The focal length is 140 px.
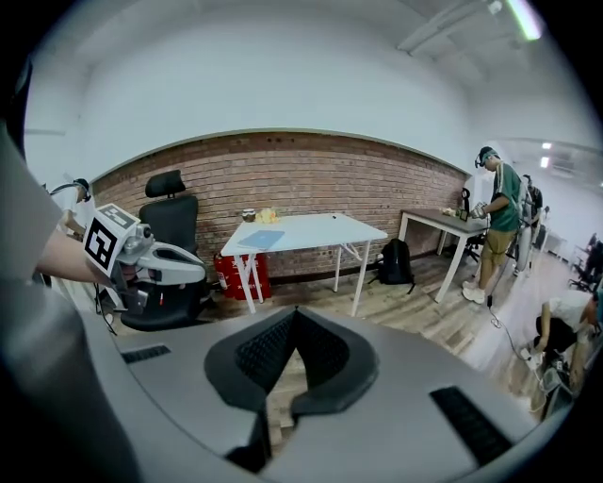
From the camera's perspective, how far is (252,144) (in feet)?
3.356

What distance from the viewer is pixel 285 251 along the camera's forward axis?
1.395 meters

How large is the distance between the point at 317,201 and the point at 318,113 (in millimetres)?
742

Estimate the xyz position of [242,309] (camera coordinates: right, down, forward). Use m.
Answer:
(-0.512, 0.645, 1.150)

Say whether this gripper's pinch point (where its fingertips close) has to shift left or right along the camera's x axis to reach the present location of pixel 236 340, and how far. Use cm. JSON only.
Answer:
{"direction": "left", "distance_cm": 2.2}

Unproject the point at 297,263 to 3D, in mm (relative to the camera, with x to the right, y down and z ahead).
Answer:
(-25, 267, 1460)

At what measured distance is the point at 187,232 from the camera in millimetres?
864

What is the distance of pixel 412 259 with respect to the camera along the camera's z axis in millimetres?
1784

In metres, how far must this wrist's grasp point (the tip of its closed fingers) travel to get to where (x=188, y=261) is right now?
0.206

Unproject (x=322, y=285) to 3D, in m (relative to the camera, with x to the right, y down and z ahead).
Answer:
(0.245, 0.505, 1.465)

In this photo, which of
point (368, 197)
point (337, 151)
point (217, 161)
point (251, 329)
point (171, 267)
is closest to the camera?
point (251, 329)

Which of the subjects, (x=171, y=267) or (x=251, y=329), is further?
(x=171, y=267)

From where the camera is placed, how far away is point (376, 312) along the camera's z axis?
1.075m

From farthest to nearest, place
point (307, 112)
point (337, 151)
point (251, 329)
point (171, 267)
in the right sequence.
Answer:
point (337, 151), point (307, 112), point (171, 267), point (251, 329)

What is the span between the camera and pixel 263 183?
1145 millimetres

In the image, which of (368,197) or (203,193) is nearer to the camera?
(203,193)

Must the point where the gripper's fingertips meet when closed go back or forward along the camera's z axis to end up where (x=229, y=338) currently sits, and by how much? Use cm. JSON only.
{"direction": "back", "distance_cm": 5.1}

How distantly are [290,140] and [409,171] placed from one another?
1.377 metres

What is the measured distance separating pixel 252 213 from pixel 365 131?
3.856ft

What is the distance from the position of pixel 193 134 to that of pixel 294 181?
90.9 cm

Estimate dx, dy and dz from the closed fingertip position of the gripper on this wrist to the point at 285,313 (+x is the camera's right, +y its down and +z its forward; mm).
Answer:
(-4, 2, -10)

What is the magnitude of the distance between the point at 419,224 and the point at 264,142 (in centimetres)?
209.8

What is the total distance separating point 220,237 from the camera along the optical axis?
1223 mm

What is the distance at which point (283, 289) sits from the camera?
1.427 metres

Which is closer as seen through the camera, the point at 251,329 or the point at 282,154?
the point at 251,329

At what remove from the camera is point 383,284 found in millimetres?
1405

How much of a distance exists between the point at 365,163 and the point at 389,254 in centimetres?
103.7
